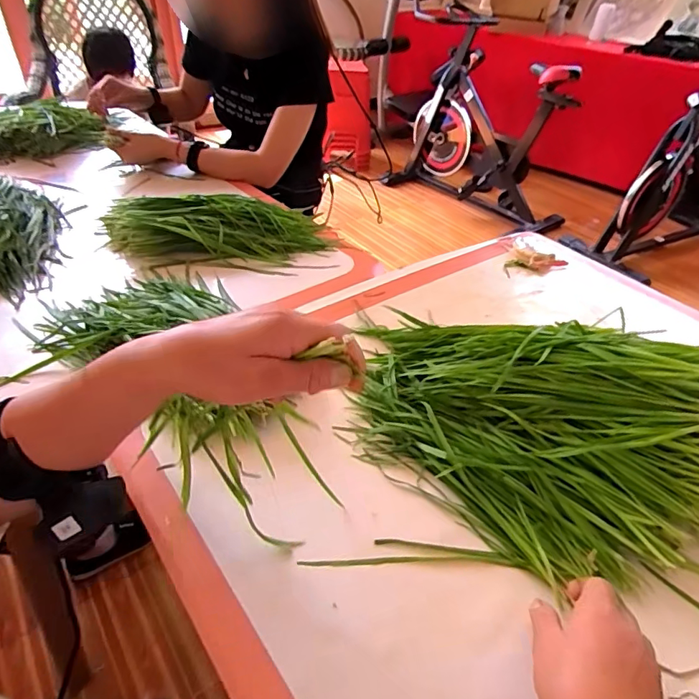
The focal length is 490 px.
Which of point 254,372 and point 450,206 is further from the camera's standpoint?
point 450,206

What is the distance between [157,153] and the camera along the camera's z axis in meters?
0.992

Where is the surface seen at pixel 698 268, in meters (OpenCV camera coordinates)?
(1.703, -0.394, 2.369)

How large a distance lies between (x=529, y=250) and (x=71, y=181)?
0.865m

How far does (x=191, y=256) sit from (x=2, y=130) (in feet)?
1.921

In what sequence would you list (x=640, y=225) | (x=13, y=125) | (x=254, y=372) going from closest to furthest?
(x=254, y=372) → (x=13, y=125) → (x=640, y=225)

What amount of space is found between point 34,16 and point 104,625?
6.675ft

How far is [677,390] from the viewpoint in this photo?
1.503 feet

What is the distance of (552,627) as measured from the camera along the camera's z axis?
1.095 ft

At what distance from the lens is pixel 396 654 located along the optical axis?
36.4cm

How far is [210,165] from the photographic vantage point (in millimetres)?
1013

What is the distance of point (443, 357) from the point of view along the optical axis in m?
0.567

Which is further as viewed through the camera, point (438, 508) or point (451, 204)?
point (451, 204)

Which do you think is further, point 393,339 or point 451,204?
point 451,204

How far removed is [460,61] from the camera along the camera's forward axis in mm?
2395

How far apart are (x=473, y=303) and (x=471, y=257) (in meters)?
0.131

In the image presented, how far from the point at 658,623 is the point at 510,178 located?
2495 millimetres

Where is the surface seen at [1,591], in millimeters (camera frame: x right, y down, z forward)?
(-622, 434, 899)

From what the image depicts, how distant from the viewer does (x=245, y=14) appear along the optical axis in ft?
3.750

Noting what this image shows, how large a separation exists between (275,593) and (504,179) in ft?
8.378

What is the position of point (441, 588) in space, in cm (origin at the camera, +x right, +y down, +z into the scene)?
(7.5, 19.3, 39.9)

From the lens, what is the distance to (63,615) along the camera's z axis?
3.059 feet

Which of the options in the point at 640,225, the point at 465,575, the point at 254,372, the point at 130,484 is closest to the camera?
the point at 254,372
